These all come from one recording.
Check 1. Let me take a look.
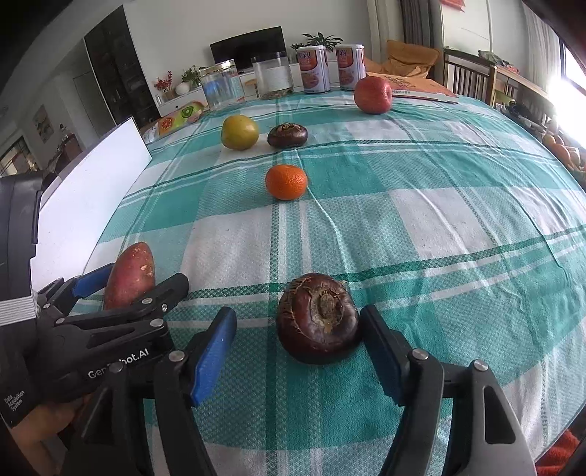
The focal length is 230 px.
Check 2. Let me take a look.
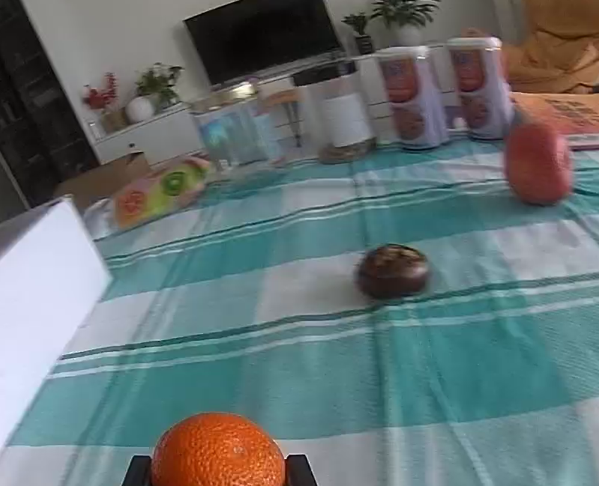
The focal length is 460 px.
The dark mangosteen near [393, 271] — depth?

27.6 centimetres, roughly.

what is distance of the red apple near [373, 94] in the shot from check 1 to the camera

That's 26.0 centimetres.

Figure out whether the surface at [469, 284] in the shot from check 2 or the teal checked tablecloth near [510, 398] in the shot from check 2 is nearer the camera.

Closer: the teal checked tablecloth near [510, 398] in the shot from check 2

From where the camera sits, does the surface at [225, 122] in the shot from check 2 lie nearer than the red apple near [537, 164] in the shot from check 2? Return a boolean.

false

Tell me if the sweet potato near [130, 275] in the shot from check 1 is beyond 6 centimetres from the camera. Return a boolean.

true

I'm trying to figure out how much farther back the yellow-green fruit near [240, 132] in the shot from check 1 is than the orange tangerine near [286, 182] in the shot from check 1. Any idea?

Approximately 6.9 centimetres.

